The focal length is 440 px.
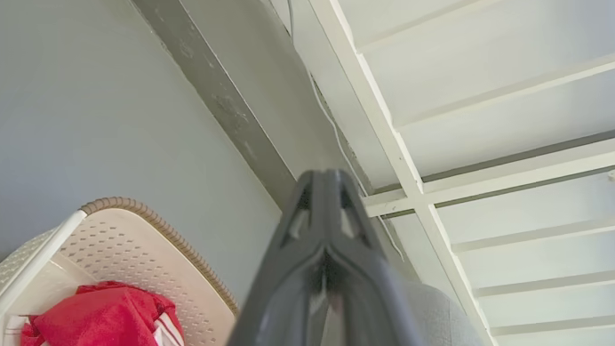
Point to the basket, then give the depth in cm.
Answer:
[113,249], 49.2 cm

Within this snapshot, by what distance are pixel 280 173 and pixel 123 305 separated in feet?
1.525

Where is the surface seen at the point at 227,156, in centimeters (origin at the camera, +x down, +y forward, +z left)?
(-3.1, 82.6, 15.3)

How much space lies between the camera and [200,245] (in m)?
0.708

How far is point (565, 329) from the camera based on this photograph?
1.249m

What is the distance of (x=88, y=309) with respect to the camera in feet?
1.502

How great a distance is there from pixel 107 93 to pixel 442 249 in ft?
2.812

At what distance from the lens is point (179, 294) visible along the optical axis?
1.749ft

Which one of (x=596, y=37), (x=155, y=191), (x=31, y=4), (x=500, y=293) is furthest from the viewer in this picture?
(x=500, y=293)

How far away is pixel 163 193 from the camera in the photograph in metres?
0.664

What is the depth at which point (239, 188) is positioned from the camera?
83.7cm

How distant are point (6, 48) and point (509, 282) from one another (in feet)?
4.122

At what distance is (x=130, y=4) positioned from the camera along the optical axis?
27.52 inches

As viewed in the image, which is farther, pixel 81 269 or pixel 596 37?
pixel 596 37

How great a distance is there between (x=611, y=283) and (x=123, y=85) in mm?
1224

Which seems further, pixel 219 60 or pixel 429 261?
pixel 429 261

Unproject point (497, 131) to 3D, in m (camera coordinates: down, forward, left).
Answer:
(-0.097, 0.994, -0.436)

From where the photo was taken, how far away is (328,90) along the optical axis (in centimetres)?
114.3
